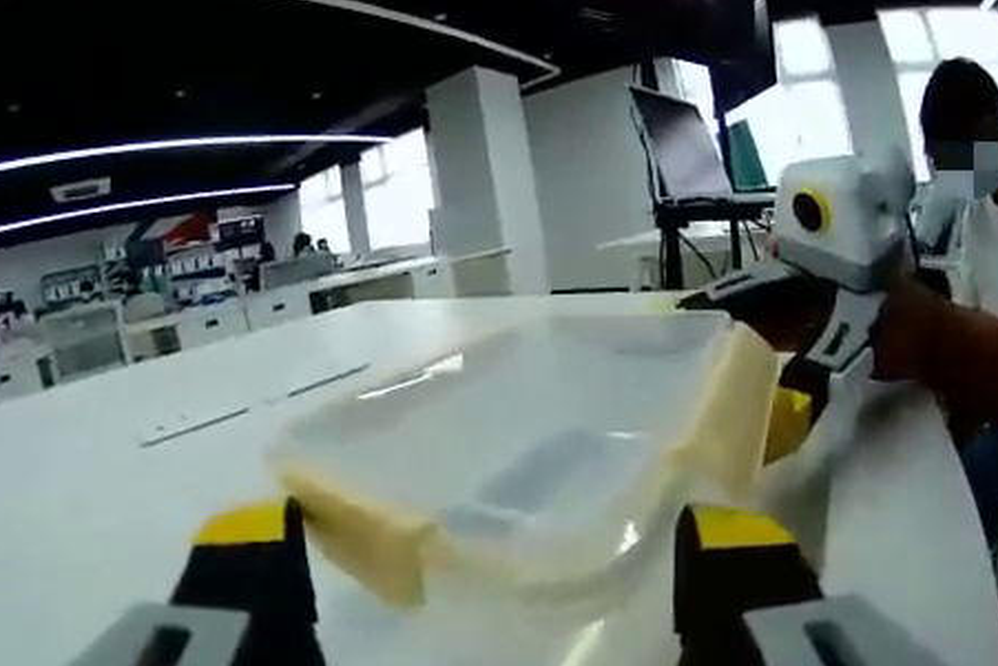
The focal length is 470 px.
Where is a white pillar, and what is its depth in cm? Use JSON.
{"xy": [485, 178], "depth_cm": 437.6}
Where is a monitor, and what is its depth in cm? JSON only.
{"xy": [687, 167], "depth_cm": 87.7}
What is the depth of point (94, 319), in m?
1.56
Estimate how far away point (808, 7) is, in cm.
316.4
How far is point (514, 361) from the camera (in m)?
0.27
